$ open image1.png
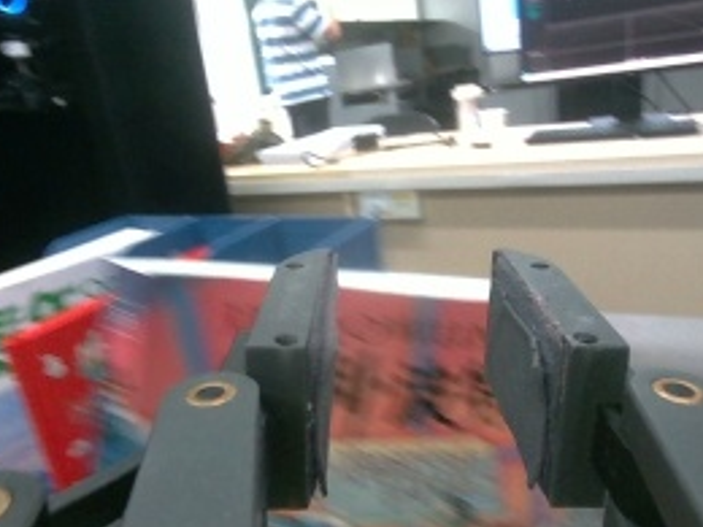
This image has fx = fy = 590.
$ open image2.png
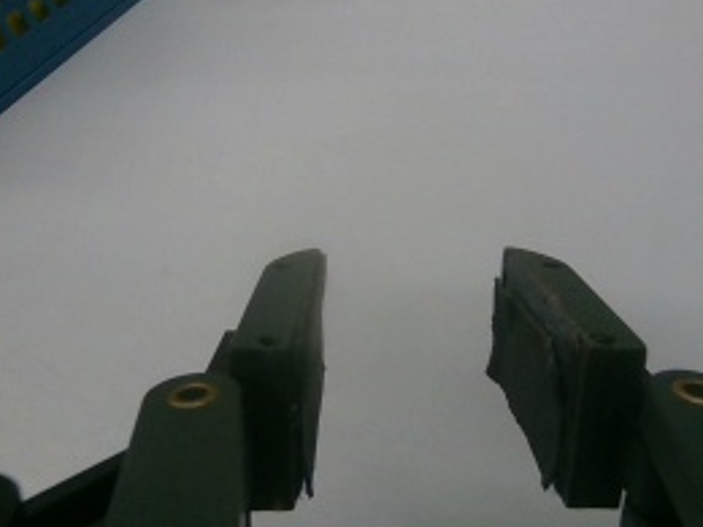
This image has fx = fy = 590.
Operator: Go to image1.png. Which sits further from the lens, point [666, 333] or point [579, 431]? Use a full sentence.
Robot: Of the pair point [579, 431] and point [666, 333], the one farther out is point [666, 333].
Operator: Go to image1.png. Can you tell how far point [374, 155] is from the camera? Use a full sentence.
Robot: The z-distance from the camera to point [374, 155] is 5.9 ft.
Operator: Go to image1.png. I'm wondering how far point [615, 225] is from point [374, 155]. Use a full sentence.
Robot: From point [374, 155] to point [615, 225] it is 2.4 ft.
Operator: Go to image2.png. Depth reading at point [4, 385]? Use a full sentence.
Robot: Looking through the camera, point [4, 385] is about 0.6 ft away.
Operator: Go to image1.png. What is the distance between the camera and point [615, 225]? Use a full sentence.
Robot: From where the picture was taken, point [615, 225] is about 4.7 ft away.
